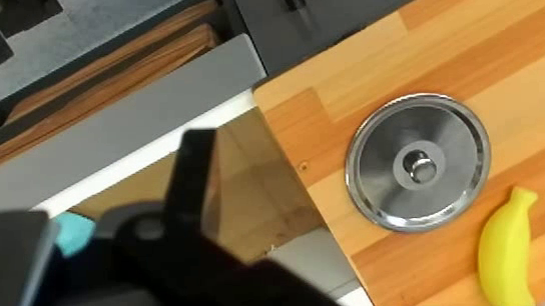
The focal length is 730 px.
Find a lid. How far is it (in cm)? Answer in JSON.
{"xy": [419, 161], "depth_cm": 46.2}
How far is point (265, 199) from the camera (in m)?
0.588
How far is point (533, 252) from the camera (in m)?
0.502
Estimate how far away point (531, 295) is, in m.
0.511
